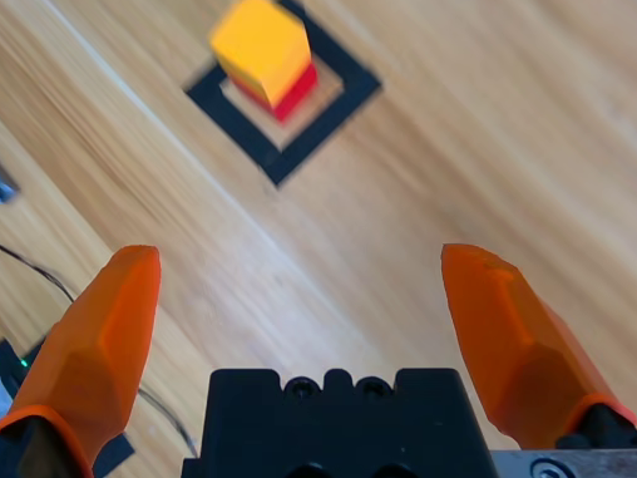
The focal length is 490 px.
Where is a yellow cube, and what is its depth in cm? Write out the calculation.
Position in the image: (261, 48)
Endpoints: (224, 19), (301, 75)
Apparent span = √((301 - 224)² + (75 - 19)²) = 95 px
Real span ≈ 5.5 cm
Distance = focal length · real span / apparent span = 490 · 5.5 / 95 = 28.4 cm
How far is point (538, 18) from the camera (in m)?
0.321
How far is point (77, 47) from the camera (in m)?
0.371
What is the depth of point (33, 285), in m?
0.368
